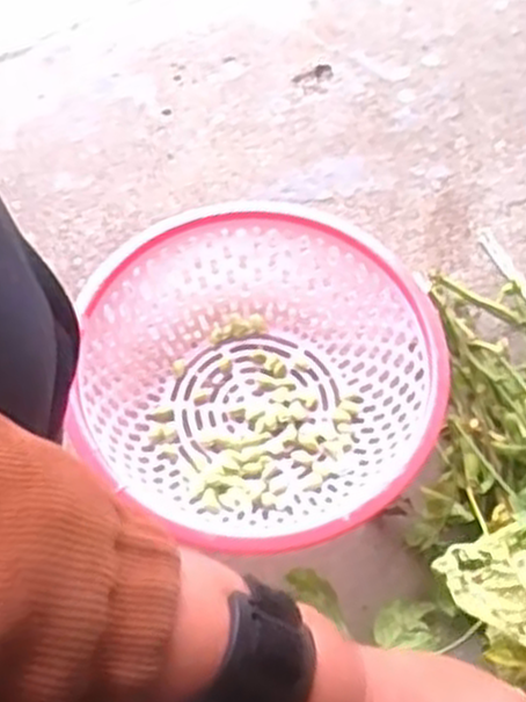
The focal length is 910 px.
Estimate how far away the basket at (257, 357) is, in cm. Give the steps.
Endpoints: (70, 389), (449, 387)
Physical size ≈ 29.9 cm
Size in the image = √((449 - 70)² + (389 - 387)²) = 379 px
Distance from the camera = focal length · physical size / size in the image = 910 · 29.9 / 379 = 71.8 cm
